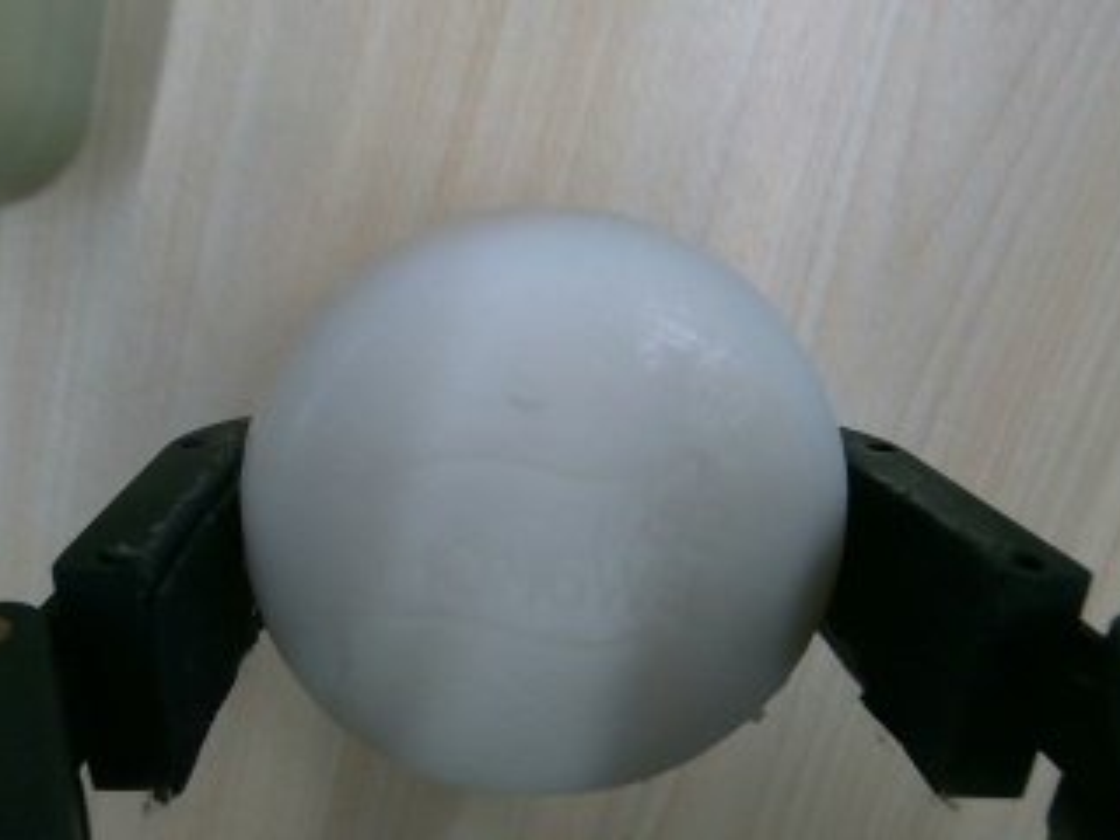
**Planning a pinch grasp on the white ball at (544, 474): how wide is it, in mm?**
Best guess: 61 millimeters.

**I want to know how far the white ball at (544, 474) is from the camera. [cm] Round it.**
Close to 7 centimeters.

